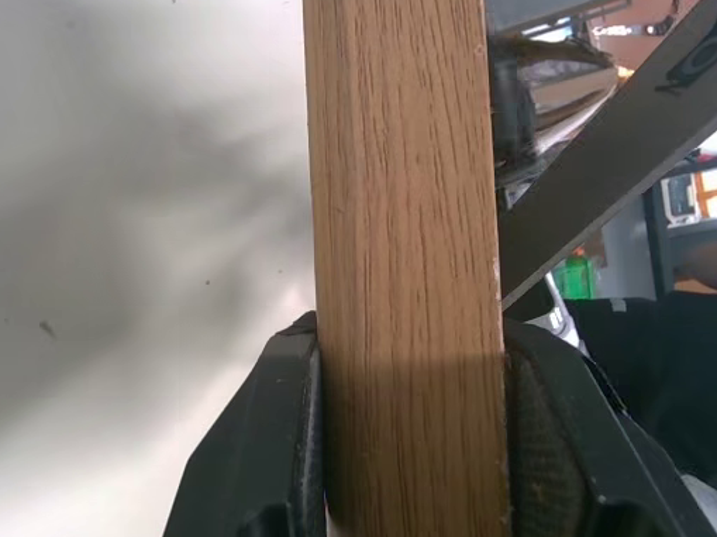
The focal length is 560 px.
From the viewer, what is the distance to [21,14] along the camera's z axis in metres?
0.194

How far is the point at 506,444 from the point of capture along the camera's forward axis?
76 millimetres

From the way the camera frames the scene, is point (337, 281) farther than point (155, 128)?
No

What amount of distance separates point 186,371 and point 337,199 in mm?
179

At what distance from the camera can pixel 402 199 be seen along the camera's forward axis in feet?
0.268

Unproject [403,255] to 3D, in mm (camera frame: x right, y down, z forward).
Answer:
(6, -2, 80)

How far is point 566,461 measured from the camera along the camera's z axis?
62mm

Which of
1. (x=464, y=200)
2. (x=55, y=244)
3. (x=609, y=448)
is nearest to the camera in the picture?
(x=609, y=448)

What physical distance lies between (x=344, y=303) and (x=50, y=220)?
0.502 feet

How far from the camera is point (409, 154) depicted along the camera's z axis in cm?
8.3

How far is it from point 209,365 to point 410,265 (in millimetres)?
194

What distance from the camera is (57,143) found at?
199mm

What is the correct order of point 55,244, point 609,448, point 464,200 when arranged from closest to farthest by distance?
point 609,448 < point 464,200 < point 55,244

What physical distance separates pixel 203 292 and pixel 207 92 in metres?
0.104

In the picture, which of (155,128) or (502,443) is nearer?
(502,443)

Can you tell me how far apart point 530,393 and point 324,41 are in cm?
6.3

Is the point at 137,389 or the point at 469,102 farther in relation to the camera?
the point at 137,389

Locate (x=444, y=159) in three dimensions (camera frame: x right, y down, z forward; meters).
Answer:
(0.013, -0.016, 0.084)

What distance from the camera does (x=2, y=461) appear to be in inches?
6.39

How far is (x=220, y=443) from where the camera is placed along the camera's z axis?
0.065m

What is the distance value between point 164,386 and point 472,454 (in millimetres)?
179

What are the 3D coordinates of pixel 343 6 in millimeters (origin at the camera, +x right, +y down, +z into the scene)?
(-2, -40, 86)

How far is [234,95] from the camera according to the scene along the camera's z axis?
30.7cm
